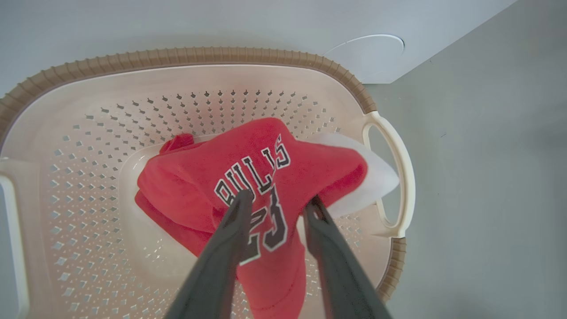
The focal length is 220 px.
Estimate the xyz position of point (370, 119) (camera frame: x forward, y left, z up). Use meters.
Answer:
(0.197, -0.080, 0.032)

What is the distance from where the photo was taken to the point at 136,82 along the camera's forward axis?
16.3 centimetres

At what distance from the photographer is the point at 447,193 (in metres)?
0.382

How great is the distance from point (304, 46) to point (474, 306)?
0.529 meters

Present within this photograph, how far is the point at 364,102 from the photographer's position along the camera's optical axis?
0.197m

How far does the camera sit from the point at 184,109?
0.707ft

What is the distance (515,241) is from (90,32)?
28.62 inches

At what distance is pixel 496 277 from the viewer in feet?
1.277

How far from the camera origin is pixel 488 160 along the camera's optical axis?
420 millimetres

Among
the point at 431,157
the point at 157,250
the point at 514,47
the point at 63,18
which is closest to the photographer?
the point at 63,18

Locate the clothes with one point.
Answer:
(199, 177)

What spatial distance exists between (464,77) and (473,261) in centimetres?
36.4

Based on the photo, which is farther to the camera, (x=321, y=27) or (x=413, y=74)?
(x=413, y=74)

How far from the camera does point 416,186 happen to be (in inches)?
14.39

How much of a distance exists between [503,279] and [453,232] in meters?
0.165

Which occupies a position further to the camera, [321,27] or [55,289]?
[321,27]

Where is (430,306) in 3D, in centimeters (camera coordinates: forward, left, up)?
(34.7, -24.6, -25.6)

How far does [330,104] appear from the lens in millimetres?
222
